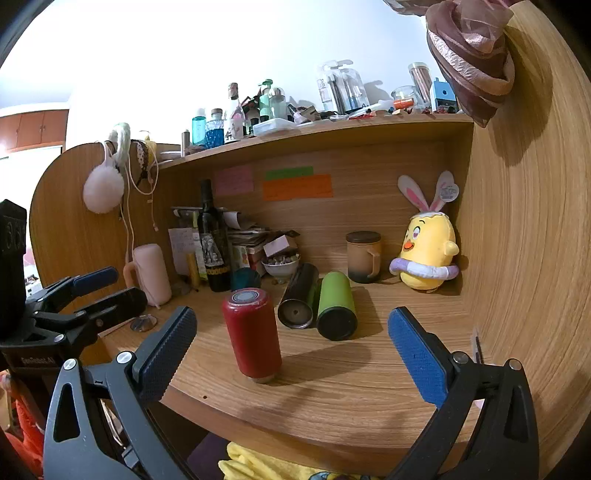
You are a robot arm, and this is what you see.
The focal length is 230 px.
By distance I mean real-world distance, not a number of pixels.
[INFO] straight-line distance the point at [324, 396] to the point at [96, 238]: 580 millimetres
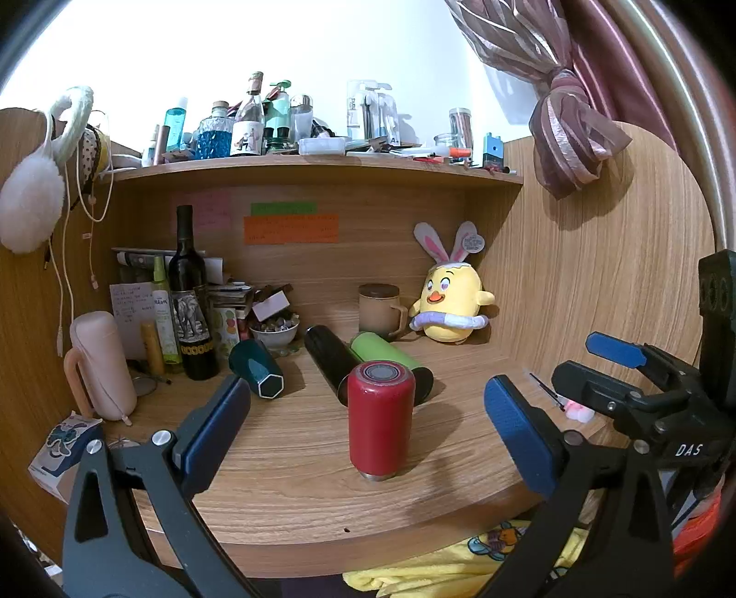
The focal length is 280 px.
[INFO] straight-line distance the point at [409, 72] to the point at [484, 280]: 577 millimetres
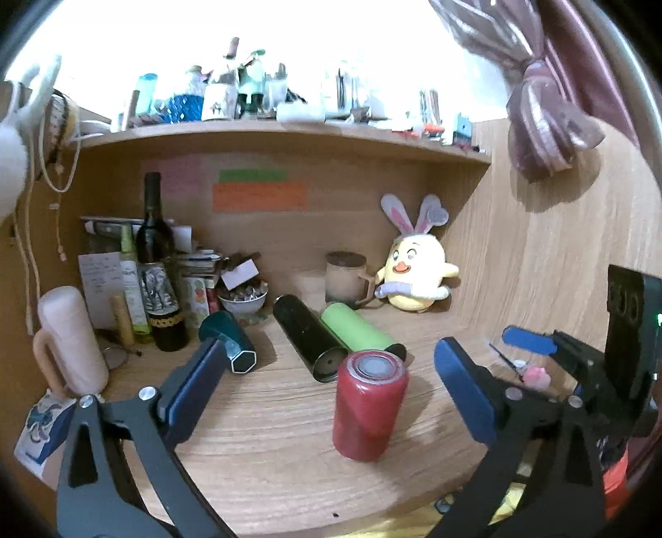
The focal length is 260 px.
[INFO] straight-line distance the point at [464, 245] to the point at [244, 150]: 513 millimetres
